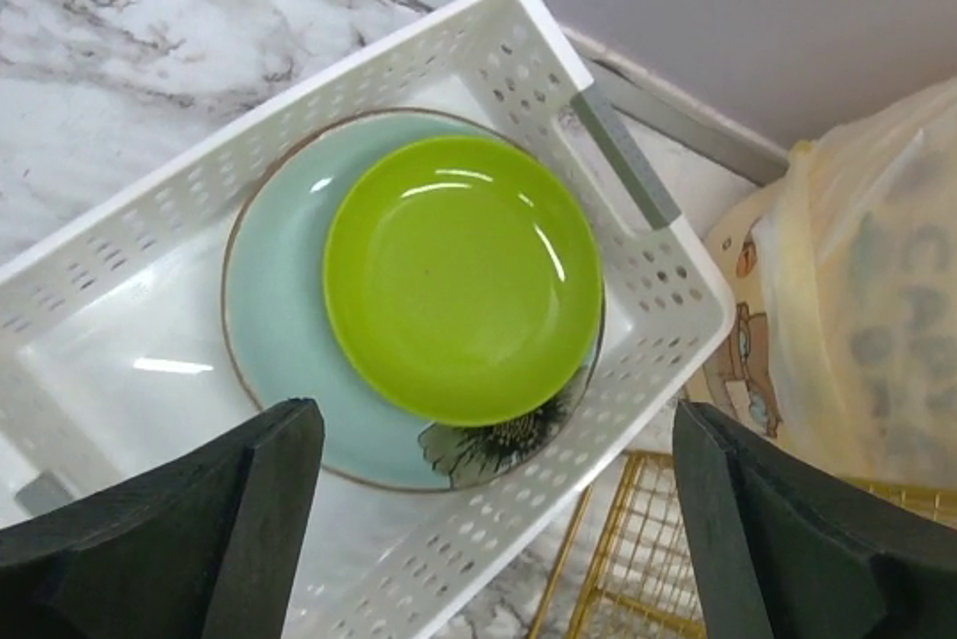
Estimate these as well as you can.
Q1. Does reaching the green plate at pixel (463, 280) mean moving the hand left or right?
A1. Going by the photo, left.

Q2. Could you tell me how far to the left or right the dish tray at pixel (91, 369) is from the fingers in mm?
A2. Estimate: 194 millimetres to the left.

Q3. Would you need to slide right to line up with the pale teal plate at pixel (285, 351)? Answer yes or no.
A3. No

Q4. How far ahead of your fingertips is the dish tray at pixel (91, 369), counting only the way the gripper faces in mm?
A4. 109 millimetres along the approach axis.

